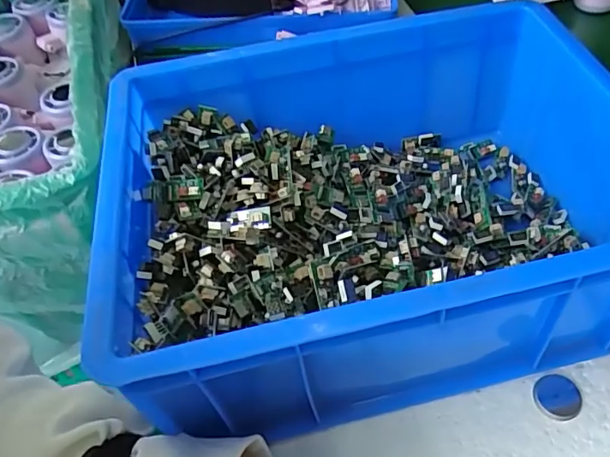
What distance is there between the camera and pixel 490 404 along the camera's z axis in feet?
1.07

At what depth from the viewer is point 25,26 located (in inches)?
26.50

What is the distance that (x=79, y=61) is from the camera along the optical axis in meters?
0.52

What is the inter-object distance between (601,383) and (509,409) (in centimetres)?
6.6

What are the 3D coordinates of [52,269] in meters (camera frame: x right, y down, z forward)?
(-0.219, 0.037, 0.478)

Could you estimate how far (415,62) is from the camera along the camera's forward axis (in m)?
0.42

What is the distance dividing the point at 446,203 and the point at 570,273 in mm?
177

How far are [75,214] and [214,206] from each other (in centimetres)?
16.2

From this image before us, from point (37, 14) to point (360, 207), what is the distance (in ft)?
1.78

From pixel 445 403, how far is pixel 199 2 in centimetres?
54.0

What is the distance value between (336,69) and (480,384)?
262mm

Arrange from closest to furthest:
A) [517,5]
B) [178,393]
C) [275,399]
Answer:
[178,393], [275,399], [517,5]

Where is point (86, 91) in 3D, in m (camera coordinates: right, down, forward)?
(-0.190, -0.121, 0.485)

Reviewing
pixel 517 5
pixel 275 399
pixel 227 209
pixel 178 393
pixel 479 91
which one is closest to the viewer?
pixel 178 393

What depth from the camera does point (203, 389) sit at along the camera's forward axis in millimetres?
264

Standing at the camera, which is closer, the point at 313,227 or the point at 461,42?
the point at 313,227

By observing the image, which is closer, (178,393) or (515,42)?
(178,393)

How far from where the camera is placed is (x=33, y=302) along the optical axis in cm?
50.3

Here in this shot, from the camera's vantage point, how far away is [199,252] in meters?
0.31

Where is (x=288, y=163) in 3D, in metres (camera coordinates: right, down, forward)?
(-0.010, -0.046, 0.377)

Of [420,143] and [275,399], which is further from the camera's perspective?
[420,143]

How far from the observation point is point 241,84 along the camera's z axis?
16.33 inches

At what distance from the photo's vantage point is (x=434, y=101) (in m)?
0.46
